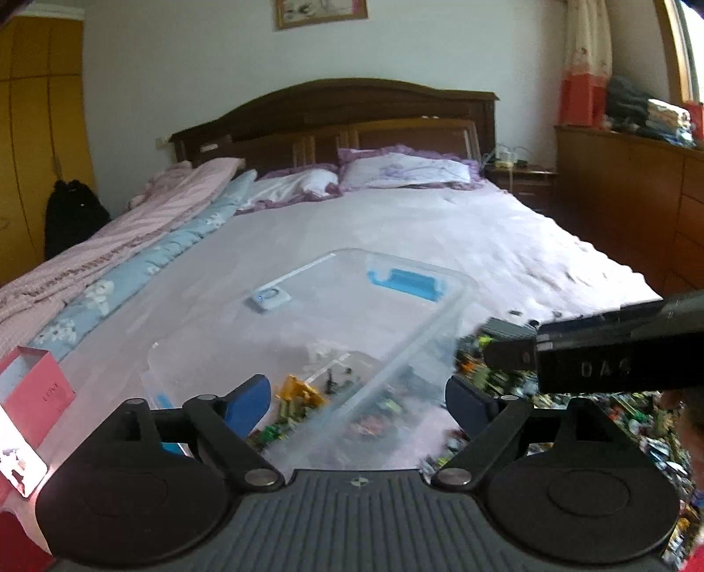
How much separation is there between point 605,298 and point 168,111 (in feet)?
8.244

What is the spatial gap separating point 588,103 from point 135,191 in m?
3.124

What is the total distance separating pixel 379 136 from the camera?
1712 mm

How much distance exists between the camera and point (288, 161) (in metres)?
1.769

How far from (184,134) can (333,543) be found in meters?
2.388

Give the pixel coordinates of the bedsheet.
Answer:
[440,229]

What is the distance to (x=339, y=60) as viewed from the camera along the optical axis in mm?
1585

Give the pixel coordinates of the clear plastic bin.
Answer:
[396,348]

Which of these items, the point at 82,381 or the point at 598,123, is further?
the point at 598,123

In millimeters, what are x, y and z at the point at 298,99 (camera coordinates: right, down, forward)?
(-370, -1204, 1667)

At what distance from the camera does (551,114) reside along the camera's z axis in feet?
5.392

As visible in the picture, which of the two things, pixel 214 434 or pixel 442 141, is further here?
pixel 442 141

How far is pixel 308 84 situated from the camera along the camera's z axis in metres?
1.620

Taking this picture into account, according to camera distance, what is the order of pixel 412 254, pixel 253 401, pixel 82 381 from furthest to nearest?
pixel 412 254, pixel 82 381, pixel 253 401

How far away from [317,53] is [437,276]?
1955mm

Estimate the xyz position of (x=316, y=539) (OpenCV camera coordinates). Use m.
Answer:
(-0.007, 0.039, 0.043)

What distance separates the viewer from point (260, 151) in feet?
5.760

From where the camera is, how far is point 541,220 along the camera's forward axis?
3.057 feet

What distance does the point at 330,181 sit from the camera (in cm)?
156.0
